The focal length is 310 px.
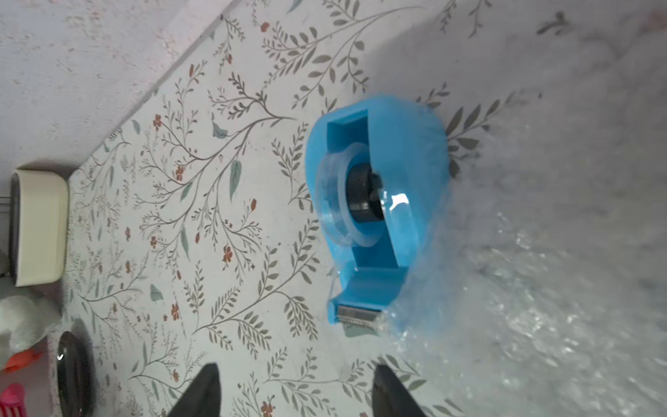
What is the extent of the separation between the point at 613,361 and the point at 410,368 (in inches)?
3.05

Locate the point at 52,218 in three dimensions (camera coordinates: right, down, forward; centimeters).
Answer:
(-52.1, 1.7, 51.0)

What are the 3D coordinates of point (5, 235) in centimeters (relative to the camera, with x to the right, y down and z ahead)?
(-78.7, 6.0, 64.5)

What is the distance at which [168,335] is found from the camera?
1.009 feet

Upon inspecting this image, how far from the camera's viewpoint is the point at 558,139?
0.13m

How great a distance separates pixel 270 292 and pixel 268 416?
0.09m

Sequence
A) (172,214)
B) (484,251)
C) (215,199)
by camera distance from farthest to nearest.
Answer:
(172,214), (215,199), (484,251)

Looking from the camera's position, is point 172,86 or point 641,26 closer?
point 641,26

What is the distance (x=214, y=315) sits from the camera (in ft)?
0.86

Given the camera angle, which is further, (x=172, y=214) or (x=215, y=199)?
(x=172, y=214)

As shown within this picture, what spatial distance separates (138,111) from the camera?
0.35 meters

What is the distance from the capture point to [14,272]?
0.50 metres

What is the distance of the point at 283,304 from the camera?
0.703ft

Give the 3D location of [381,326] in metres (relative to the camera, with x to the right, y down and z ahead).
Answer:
(0.018, 0.044, 0.127)

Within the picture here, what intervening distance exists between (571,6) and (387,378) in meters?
0.14

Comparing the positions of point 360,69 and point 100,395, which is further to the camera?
point 100,395

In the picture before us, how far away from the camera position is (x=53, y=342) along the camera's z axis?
1.938ft

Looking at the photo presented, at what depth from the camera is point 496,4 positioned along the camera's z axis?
0.14 m

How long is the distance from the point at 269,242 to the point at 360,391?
10.7cm

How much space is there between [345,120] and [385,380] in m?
0.10

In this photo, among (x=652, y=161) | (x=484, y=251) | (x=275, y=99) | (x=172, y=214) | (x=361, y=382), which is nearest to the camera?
(x=652, y=161)

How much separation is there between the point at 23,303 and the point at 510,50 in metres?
0.76

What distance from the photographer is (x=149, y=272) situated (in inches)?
13.18
